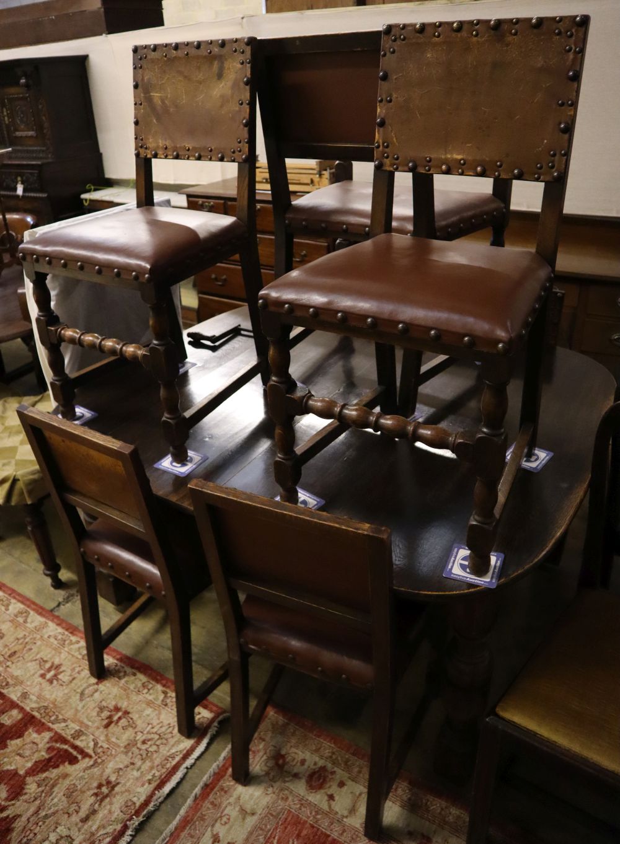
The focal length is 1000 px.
End to end, the wooden dining chair near 440,277 spans about ninety-six centimetres.
The photo places the turned wooden chair leg near 487,473 at a depth of one hundred sixty-eight centimetres.
Measured across, the turned wooden chair leg near 487,473 comes to five centimetres.
The wooden dining chair near 440,277 has a width of fifty centimetres.
